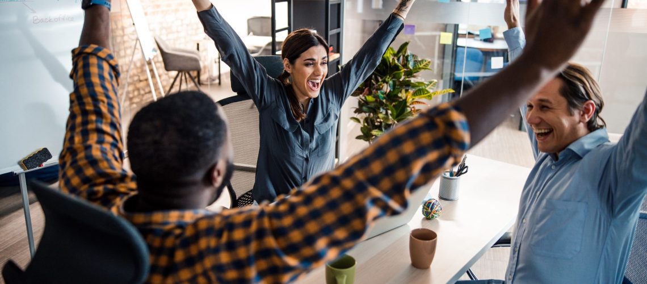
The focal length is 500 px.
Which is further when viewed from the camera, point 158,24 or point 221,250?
point 158,24

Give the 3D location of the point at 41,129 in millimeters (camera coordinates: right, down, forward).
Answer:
(-1794, -78, 3176)

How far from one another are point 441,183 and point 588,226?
2.49 feet

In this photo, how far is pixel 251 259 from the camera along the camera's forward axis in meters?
0.59

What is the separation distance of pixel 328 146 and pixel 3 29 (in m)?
2.12

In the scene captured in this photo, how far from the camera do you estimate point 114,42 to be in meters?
5.57

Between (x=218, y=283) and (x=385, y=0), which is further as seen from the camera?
(x=385, y=0)

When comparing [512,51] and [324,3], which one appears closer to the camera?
[512,51]

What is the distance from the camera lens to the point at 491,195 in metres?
2.10

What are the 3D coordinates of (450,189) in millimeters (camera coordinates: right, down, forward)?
(515, 195, 2025)

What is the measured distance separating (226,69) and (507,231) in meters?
5.89

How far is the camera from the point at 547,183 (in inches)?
55.9

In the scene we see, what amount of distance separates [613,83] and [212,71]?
496cm

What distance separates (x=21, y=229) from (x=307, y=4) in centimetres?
254

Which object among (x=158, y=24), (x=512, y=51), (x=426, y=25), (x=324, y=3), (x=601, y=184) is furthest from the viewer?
(x=158, y=24)

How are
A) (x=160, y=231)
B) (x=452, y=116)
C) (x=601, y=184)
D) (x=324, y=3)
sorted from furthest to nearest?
(x=324, y=3) → (x=601, y=184) → (x=160, y=231) → (x=452, y=116)

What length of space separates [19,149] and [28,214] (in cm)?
69

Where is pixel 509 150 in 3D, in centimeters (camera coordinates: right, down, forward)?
(187, 8, 500)

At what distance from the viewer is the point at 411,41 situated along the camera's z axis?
459 centimetres

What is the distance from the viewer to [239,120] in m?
2.32

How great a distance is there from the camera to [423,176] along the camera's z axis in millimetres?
549

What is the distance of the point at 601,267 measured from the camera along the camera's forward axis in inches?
52.2

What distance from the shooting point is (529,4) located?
667 mm
